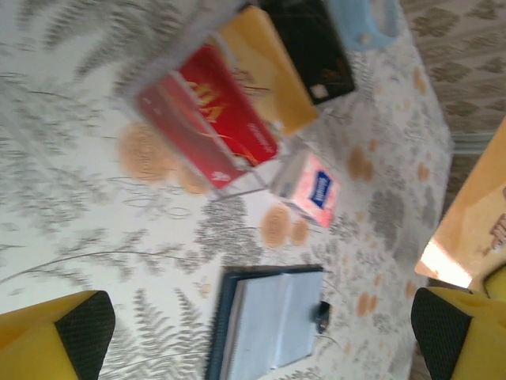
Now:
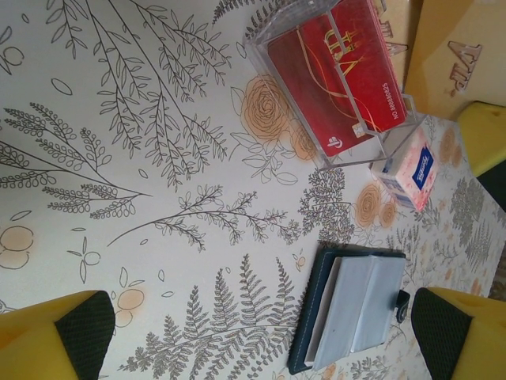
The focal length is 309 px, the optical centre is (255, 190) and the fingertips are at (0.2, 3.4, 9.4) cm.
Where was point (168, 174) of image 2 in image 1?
[39, 224]
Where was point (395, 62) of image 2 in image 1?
[265, 103]
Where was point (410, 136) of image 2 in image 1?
[303, 162]
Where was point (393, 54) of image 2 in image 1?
[259, 97]
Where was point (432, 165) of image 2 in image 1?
[329, 185]
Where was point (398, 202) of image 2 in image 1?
[307, 220]
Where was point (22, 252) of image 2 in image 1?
out of view
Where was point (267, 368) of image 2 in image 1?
out of view
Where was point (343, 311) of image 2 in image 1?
[257, 330]
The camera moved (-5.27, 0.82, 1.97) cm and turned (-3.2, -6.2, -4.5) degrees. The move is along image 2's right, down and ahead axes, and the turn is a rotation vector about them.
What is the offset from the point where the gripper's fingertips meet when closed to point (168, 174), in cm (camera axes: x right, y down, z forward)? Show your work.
Match in image 1: (39, 224)
Lens distortion: small
Without the rotation = (39, 224) rotated by (3.2, 6.2, 4.5) degrees = (85, 190)
Parallax in x = 85 − 168 = -83 px
Pixels from centre = 85 − 255 = -170 px
Depth = (focal length × move right − pixels from centre × move ahead) / parallax = (309 × (-5.27) − (-170) × 1.97) / (-83) = (-1628.43 − (-334.9)) / (-83) = -1293.53 / (-83) = 15.6 cm
Right of the camera = (x − centre x) × depth / focal length = (168 − 255) × 15.6 / 309 = -4.4 cm
Down from the camera = (y − centre y) × depth / focal length = (174 − 190) × 15.6 / 309 = -0.8 cm
From the fingertips = (right, down, depth) − fingertips = (-4.4, -0.8, 15.6) − (0.2, 3.4, 9.4) = (-4.6, -4.2, 6.2) cm
Would the fingertips close on that exact spot? no
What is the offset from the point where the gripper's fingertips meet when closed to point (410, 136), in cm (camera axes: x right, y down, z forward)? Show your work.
Match in image 1: (303, 162)
Lens distortion: small
Without the rotation = (303, 162) rotated by (3.2, 6.2, 4.5) degrees = (341, 149)
Parallax in x = 341 − 410 = -69 px
Pixels from centre = 341 − 255 = 86 px
Depth = (focal length × move right − pixels from centre × move ahead) / parallax = (309 × (-5.27) − 86 × 1.97) / (-69) = (-1628.43 − 169.42) / (-69) = -1797.85 / (-69) = 26.1 cm
Right of the camera = (x − centre x) × depth / focal length = (410 − 255) × 26.1 / 309 = 13.1 cm
Down from the camera = (y − centre y) × depth / focal length = (136 − 190) × 26.1 / 309 = -4.6 cm
From the fingertips = (right, down, depth) − fingertips = (13.1, -4.6, 26.1) − (0.2, 3.4, 9.4) = (12.9, -8.0, 16.7) cm
Would the fingertips close on that exact spot? no
